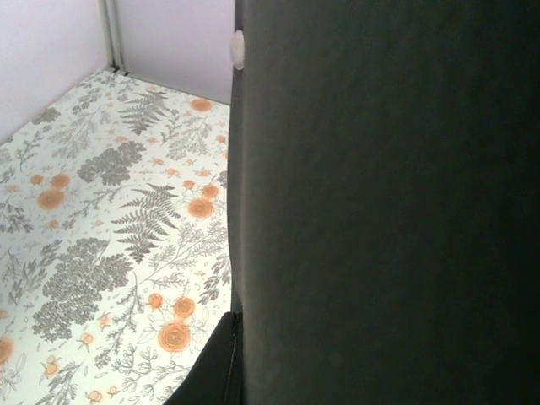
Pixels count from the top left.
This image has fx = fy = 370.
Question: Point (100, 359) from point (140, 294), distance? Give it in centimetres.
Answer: 9.3 centimetres

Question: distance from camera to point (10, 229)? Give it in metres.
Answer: 0.510 metres

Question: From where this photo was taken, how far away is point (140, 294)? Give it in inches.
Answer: 19.0 inches

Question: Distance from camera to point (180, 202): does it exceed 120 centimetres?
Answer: No

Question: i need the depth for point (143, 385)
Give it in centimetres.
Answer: 41.0 centimetres

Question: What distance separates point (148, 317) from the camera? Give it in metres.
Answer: 0.463 metres

